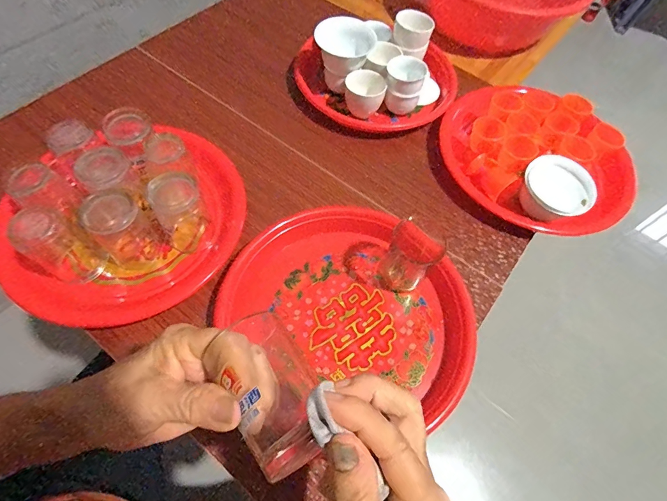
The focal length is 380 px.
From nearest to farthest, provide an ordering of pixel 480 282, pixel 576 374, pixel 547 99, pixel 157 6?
pixel 480 282, pixel 547 99, pixel 157 6, pixel 576 374

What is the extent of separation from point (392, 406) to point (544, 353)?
3.504ft

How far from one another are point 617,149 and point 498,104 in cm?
16.2

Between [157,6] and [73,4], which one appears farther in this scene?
[157,6]

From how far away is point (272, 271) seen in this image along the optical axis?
41.7cm

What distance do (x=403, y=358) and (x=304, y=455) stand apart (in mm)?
197

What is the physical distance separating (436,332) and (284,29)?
1.819 feet

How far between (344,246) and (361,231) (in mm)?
27

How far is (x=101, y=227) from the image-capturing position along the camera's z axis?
378 millimetres

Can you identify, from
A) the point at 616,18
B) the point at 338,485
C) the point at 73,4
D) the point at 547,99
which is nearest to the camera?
the point at 338,485

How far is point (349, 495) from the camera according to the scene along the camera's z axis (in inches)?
7.01

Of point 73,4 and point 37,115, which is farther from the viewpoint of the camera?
point 73,4

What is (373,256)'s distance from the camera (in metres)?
0.45

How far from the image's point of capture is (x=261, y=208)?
0.50 m

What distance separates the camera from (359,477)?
0.18 metres

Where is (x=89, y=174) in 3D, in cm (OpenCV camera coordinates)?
(-25.0, -7.8, 38.7)

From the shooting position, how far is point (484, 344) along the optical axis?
3.991 feet

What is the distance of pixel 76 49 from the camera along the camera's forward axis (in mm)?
721

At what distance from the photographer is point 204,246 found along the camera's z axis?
1.414ft

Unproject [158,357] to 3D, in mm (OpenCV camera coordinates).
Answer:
(-104, 64, 225)

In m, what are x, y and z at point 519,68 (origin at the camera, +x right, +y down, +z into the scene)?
(0.361, -0.353, 0.733)

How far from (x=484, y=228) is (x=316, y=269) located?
225 millimetres

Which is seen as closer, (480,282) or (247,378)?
(247,378)
